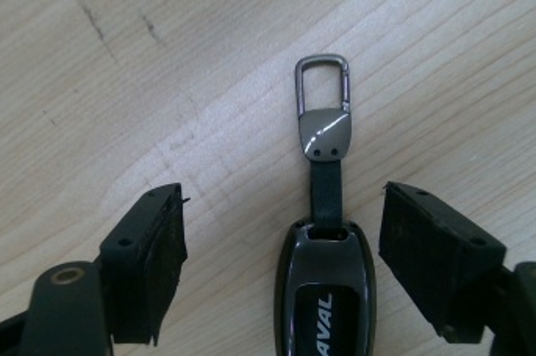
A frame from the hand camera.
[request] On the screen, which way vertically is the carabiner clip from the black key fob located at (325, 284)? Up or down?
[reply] up
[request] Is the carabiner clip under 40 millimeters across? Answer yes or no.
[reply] Yes.
